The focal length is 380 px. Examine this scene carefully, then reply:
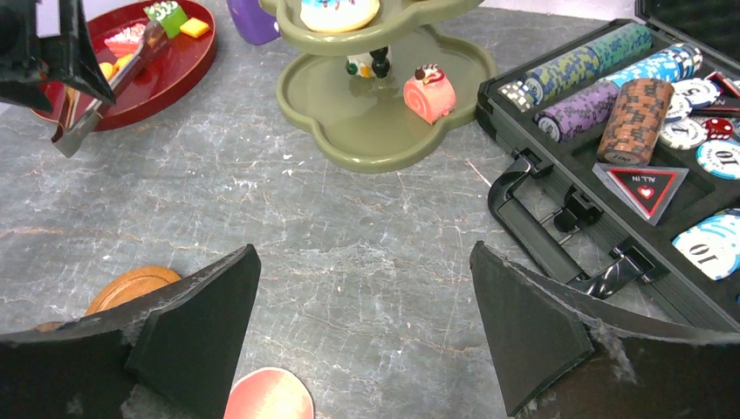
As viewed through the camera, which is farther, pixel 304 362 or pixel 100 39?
pixel 100 39

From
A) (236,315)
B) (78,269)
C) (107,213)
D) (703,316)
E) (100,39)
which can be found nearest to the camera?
(236,315)

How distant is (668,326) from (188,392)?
10.6cm

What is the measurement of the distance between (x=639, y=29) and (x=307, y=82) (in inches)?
15.17

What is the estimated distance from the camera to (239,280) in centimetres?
12.6

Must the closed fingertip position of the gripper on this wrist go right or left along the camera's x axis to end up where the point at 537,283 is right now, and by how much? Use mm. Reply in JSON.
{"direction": "right", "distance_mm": 47}

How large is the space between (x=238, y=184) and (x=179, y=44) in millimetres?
338

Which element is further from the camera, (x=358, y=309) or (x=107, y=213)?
(x=107, y=213)

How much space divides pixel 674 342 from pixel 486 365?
0.909ft

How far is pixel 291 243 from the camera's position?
0.388 meters

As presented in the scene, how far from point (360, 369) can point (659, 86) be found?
0.343 m

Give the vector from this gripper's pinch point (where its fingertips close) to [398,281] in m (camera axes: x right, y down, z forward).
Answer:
(0.030, 0.049, 0.201)

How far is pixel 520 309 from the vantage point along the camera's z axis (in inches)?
4.03

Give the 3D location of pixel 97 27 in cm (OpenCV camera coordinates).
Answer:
(-47.1, -31.9, 65.0)

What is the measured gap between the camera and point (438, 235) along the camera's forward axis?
1.213 ft

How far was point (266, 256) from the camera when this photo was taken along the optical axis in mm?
384

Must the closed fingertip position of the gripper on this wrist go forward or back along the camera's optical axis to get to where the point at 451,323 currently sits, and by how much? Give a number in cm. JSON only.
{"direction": "forward", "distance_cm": 17.4}

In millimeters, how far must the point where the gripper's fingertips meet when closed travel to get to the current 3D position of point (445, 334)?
203

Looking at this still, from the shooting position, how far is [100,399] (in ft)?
0.208

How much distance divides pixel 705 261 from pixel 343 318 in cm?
28.7

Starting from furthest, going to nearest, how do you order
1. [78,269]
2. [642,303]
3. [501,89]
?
[78,269] → [501,89] → [642,303]

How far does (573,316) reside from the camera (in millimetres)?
79

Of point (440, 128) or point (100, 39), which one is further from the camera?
point (100, 39)

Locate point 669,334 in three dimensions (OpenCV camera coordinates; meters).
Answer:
(0.052, 0.021, 0.064)

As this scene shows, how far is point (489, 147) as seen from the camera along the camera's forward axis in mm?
418

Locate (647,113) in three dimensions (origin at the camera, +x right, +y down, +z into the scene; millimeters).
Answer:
(231, -81, 310)

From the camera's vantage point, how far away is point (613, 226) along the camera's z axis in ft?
0.996
